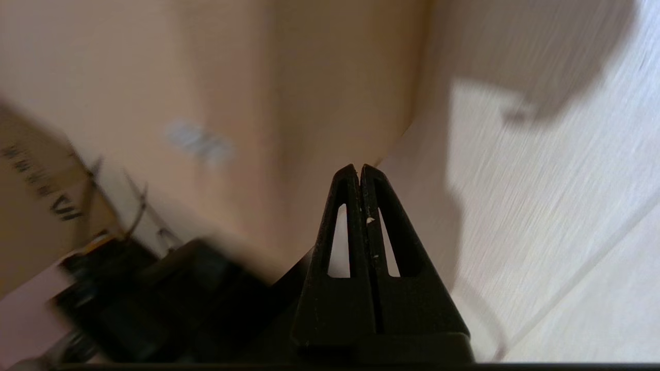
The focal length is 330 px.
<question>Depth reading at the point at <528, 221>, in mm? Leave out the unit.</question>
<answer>284</answer>
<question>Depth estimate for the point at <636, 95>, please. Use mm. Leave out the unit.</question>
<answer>191</answer>
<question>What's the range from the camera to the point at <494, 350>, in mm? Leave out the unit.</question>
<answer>430</answer>
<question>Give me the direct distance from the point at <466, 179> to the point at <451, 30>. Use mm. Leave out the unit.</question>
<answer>127</answer>
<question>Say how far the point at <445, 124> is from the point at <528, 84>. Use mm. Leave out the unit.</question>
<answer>67</answer>
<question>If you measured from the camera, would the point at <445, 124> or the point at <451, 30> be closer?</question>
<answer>point at <451, 30></answer>
